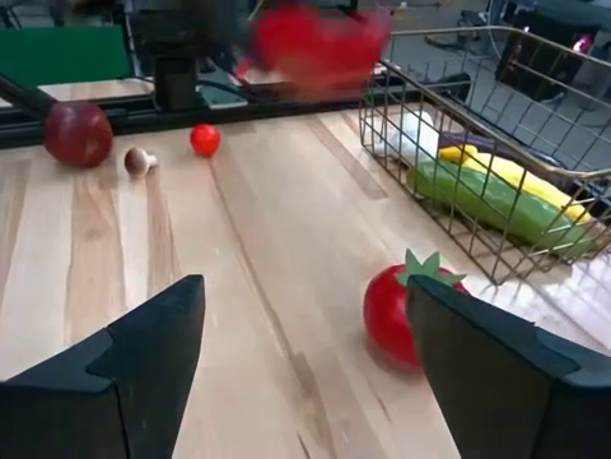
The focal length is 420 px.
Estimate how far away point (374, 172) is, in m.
0.46
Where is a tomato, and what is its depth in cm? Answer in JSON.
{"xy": [385, 319], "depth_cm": 24.8}
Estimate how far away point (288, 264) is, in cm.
34.6
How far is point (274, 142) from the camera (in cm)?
50.4
